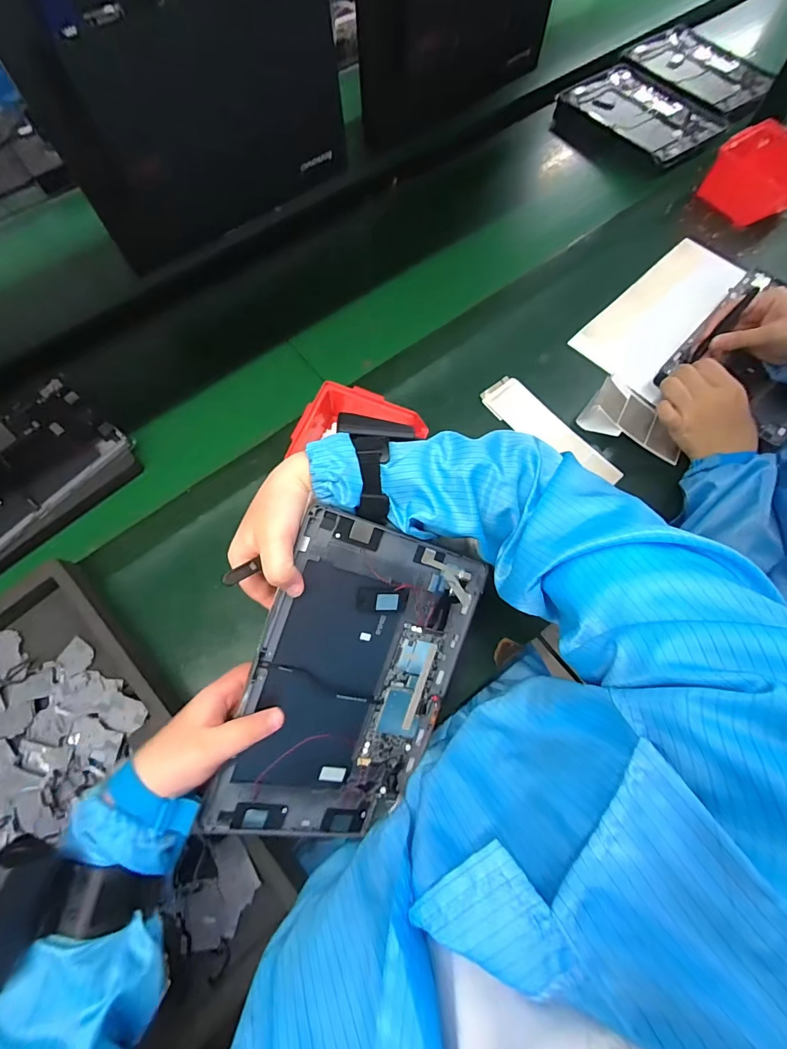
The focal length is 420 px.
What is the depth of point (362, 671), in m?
0.338
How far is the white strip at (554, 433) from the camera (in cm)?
54.8
